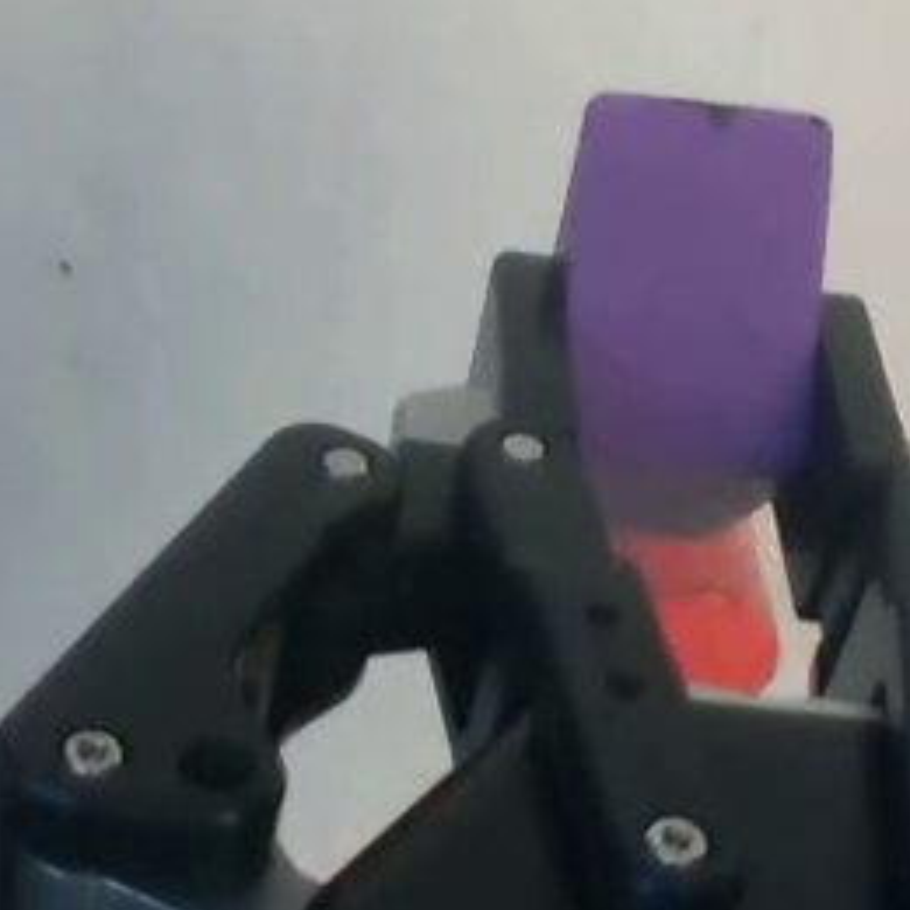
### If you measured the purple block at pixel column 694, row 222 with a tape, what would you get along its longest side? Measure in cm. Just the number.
3.8

